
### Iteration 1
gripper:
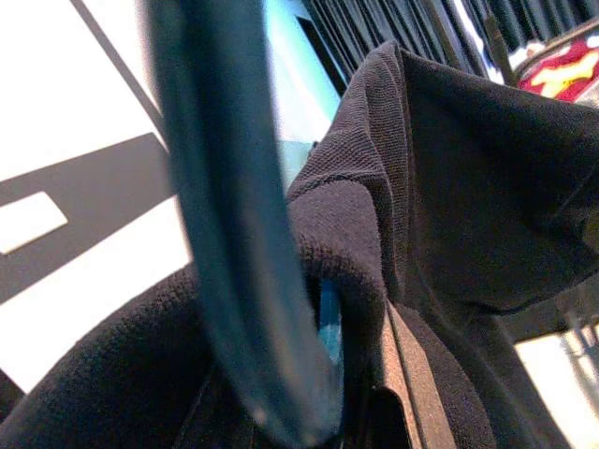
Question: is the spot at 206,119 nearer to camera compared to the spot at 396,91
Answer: Yes


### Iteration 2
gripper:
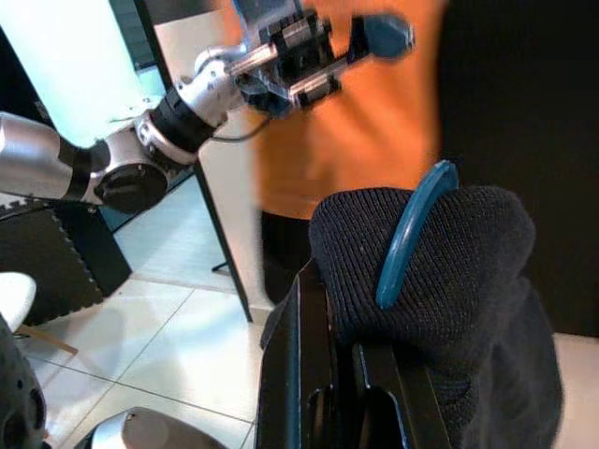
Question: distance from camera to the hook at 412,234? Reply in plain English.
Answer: The hook at 412,234 has a depth from the camera of 7.2 cm.

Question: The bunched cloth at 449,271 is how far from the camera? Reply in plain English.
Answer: From the lens, the bunched cloth at 449,271 is about 7.1 cm away.

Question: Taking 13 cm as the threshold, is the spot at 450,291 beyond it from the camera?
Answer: No

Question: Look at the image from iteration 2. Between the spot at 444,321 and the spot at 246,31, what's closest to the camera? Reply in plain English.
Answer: Weighing the spot at 444,321 against the spot at 246,31 for camera distance, the nearer is the spot at 444,321.

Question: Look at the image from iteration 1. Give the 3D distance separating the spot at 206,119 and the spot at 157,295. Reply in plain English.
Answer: The 3D distance between the spot at 206,119 and the spot at 157,295 comes to 3.3 cm.

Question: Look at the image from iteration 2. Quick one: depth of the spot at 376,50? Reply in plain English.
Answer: The spot at 376,50 appears at a camera distance of 27.6 cm.

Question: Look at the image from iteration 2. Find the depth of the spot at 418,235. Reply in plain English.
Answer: Looking through the camera, the spot at 418,235 is about 7.4 cm away.

